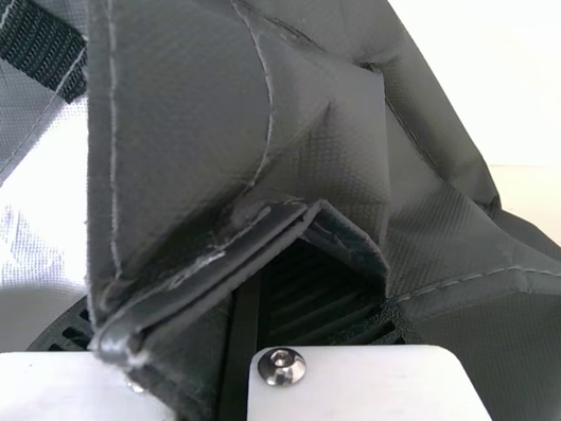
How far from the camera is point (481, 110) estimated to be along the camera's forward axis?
361 mm

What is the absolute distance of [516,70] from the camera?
306mm

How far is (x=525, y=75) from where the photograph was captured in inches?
12.07

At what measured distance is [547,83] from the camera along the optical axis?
30.4cm

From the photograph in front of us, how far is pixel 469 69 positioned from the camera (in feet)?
1.067

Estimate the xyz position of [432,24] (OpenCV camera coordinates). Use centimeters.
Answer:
(11.0, -13.5, 30.3)

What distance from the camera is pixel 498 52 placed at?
299 mm

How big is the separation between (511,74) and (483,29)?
47mm

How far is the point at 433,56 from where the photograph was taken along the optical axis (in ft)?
1.079

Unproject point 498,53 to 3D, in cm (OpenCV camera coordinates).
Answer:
(15.6, -11.2, 30.0)

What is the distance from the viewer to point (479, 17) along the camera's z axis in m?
0.280

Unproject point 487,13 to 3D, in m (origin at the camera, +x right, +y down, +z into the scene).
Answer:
(0.138, -0.131, 0.278)

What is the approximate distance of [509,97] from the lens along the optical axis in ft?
1.092
